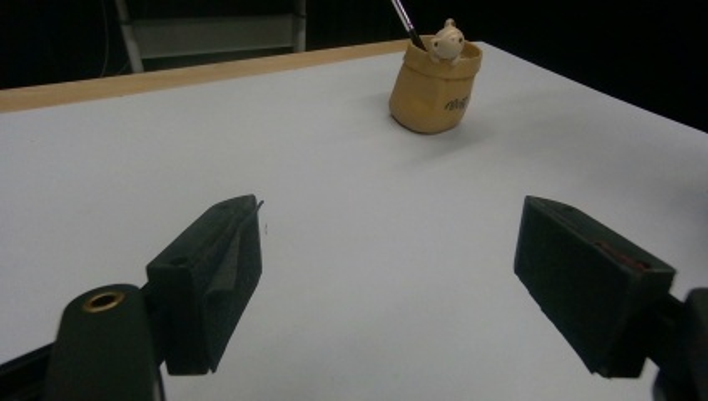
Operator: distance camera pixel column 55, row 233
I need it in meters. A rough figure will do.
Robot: 0.22 meters
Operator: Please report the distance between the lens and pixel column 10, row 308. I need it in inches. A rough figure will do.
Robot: 7 inches
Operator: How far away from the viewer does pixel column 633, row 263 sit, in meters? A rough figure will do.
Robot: 0.07 meters
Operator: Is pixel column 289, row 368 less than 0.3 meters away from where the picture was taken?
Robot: yes
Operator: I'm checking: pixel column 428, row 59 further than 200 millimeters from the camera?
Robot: yes
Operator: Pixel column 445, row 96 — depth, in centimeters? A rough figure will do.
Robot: 35 centimeters
